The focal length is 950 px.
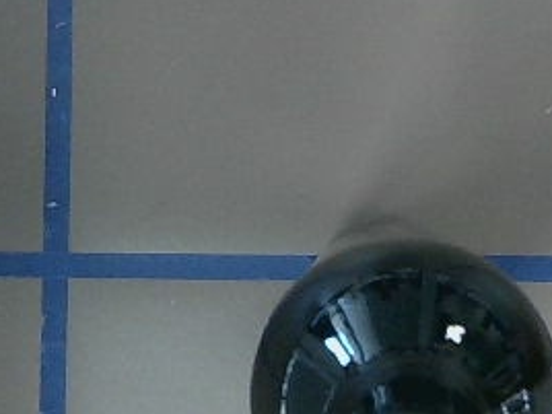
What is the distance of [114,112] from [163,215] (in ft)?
0.145

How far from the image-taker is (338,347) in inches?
8.20

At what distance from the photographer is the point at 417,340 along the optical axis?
20.4cm

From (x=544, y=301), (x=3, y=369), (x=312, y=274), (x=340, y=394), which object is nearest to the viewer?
(x=340, y=394)

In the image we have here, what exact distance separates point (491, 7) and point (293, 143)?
9.3 centimetres

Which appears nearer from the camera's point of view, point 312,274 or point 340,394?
point 340,394

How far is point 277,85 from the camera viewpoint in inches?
14.52

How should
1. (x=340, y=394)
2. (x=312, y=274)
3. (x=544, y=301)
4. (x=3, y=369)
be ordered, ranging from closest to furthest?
(x=340, y=394) < (x=312, y=274) < (x=544, y=301) < (x=3, y=369)

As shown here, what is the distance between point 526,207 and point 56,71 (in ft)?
0.621

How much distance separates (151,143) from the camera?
37.5 centimetres

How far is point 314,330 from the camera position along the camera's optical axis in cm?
21.4

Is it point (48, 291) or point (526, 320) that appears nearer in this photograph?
point (526, 320)

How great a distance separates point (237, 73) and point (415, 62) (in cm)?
6.9

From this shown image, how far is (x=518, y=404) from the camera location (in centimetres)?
21.0

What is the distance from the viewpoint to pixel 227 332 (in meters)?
0.374

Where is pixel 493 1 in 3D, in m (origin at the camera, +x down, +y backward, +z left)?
(-0.079, -0.359, -0.084)

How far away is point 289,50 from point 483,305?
18.0 centimetres

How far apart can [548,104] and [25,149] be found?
20.3 centimetres

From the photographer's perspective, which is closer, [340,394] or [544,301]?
[340,394]

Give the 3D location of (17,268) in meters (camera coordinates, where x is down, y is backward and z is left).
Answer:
(0.024, -0.382, 0.100)

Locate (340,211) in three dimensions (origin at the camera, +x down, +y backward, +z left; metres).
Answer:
(0.002, -0.368, -0.025)

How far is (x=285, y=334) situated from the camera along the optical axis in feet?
0.717

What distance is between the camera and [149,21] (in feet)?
1.224
